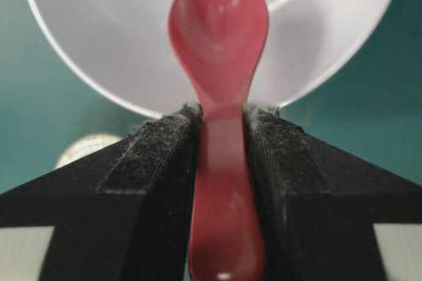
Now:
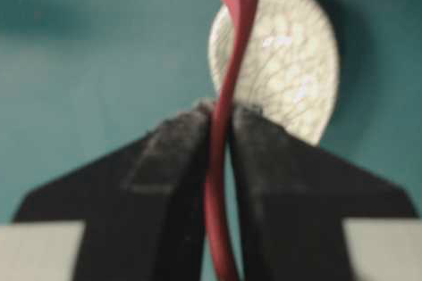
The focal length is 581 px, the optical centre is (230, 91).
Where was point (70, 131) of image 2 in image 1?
out of view
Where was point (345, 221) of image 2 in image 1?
on the gripper
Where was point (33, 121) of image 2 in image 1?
out of view
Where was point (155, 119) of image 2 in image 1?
hidden
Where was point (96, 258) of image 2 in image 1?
on the gripper
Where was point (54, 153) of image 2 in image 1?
out of view
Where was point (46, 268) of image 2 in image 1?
on the gripper
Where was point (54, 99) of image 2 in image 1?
out of view
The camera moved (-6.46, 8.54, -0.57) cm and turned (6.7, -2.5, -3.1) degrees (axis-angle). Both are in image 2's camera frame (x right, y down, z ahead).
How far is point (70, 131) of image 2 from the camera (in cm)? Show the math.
In image 1: out of view, so can't triangulate
Depth ≈ 35.2 cm
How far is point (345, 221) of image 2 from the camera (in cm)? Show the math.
In image 1: it moves with the camera, so can't triangulate
Depth ≈ 8.0 cm
